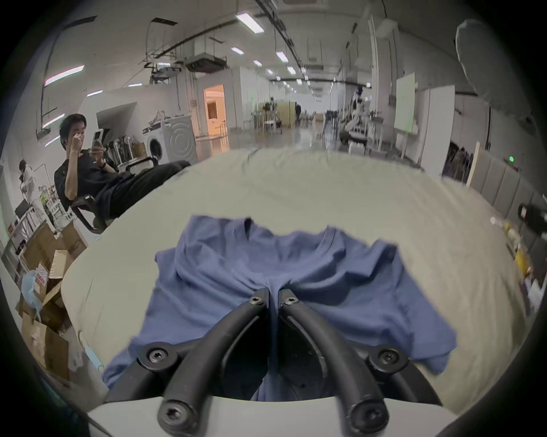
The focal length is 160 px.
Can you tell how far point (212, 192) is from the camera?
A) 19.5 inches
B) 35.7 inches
A
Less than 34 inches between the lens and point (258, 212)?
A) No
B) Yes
B
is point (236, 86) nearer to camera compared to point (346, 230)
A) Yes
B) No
B
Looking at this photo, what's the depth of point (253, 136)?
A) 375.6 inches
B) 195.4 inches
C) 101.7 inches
B
